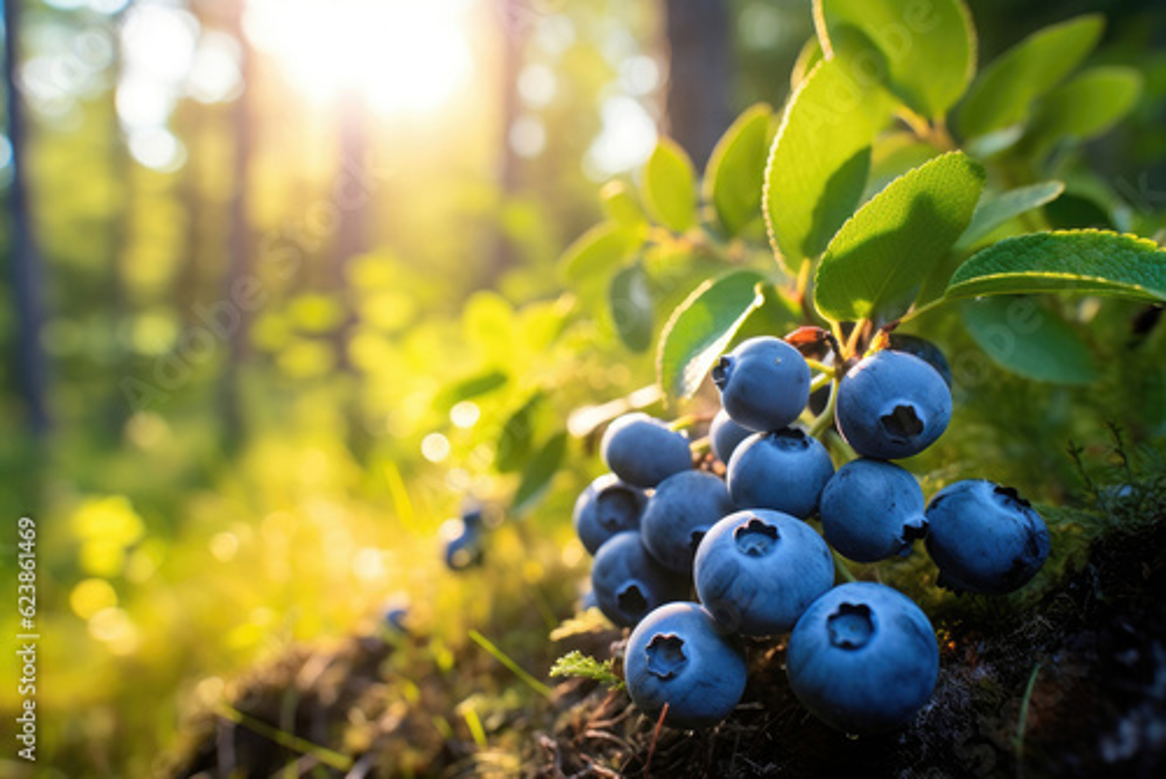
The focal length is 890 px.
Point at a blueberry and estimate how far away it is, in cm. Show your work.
Position in the image: (864, 658)
Edge pixels: (794, 628), (933, 689)
Apparent size = √((933 - 794)² + (689 - 628)²) = 152 px
True size ≈ 1.3 cm
Distance = focal length × true size / apparent size = 890 × 1.3 / 152 = 7.6 cm
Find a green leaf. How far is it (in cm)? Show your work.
Position in the image: (822, 159)
Edge pixels: (787, 269), (847, 61)
Apparent size = √((847 - 787)² + (269 - 61)²) = 216 px
True size ≈ 2.5 cm
Distance = focal length × true size / apparent size = 890 × 2.5 / 216 = 10.3 cm
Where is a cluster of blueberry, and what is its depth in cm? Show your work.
Position in the image: (784, 551)
Edge pixels: (593, 593), (1013, 490)
Apparent size = √((1013 - 593)² + (593 - 490)²) = 432 px
True size ≈ 4.2 cm
Distance = focal length × true size / apparent size = 890 × 4.2 / 432 = 8.7 cm
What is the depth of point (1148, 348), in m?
0.137
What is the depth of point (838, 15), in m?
0.111
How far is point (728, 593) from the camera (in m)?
0.082
